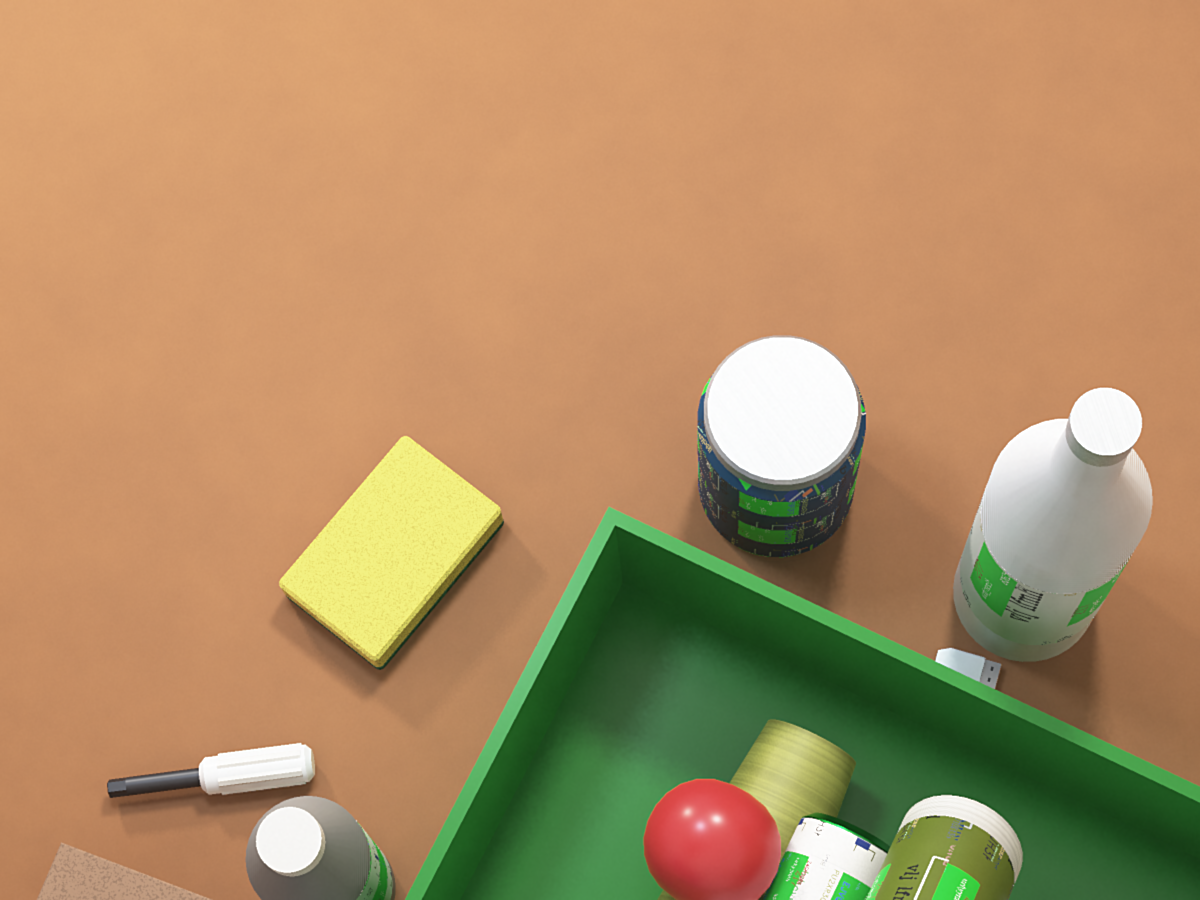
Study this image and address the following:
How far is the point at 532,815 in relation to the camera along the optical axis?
4.490ft

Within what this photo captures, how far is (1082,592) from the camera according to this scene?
124.3cm

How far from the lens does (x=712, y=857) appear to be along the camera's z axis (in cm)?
122.8

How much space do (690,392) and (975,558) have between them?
0.216 metres

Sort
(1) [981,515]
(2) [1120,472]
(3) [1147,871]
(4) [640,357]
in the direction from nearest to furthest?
(2) [1120,472] → (1) [981,515] → (3) [1147,871] → (4) [640,357]

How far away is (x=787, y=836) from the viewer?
129.6 cm

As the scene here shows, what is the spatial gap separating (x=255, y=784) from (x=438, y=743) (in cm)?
9.8

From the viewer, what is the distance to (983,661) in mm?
1378

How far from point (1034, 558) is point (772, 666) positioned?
0.221 metres

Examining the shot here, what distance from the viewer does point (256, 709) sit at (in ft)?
4.574

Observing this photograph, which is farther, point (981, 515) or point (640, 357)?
point (640, 357)

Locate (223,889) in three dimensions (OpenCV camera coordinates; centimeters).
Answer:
(-19.7, 23.0, 136.7)

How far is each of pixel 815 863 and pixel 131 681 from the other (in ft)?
1.288

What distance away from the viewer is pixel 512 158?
1.482m

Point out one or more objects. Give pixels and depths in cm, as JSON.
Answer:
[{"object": "screwdriver", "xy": [228, 773], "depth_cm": 136.4}, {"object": "plug", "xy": [970, 665], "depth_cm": 137.7}]

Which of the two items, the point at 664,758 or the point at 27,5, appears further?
the point at 27,5

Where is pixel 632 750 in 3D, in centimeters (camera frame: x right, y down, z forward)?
(1.7, 15.8, 137.6)

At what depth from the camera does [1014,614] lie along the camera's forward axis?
1.299 metres
